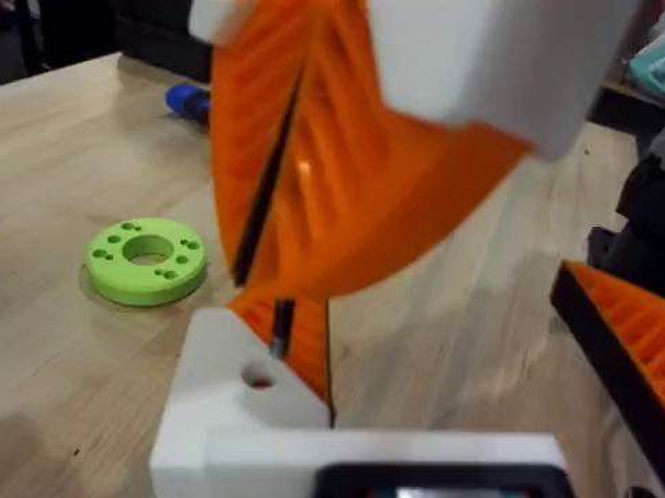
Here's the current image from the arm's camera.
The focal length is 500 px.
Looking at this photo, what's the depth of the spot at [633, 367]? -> Approximately 12.2 centimetres.
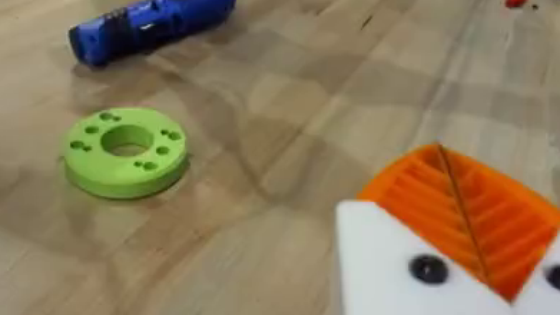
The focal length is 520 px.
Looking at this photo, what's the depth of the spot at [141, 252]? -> Approximately 34.7 centimetres.
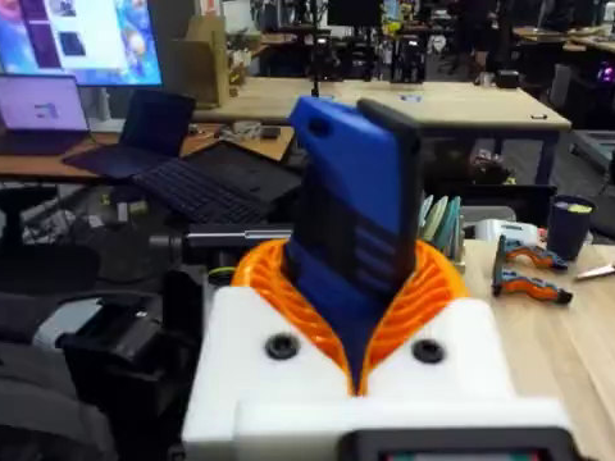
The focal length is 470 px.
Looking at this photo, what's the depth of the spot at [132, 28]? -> Approximately 181.9 centimetres.
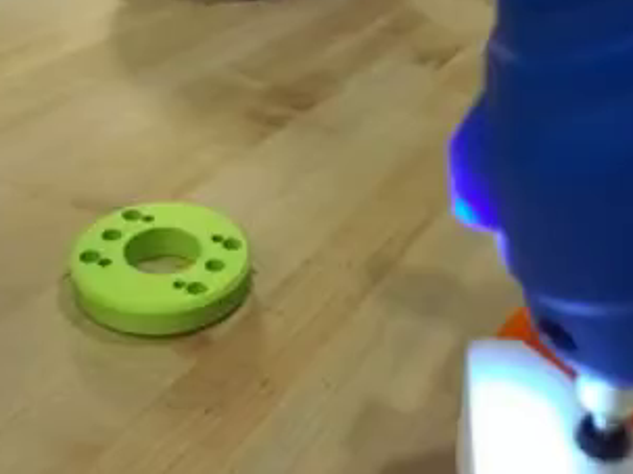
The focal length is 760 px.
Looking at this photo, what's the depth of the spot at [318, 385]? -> Approximately 36.7 centimetres.
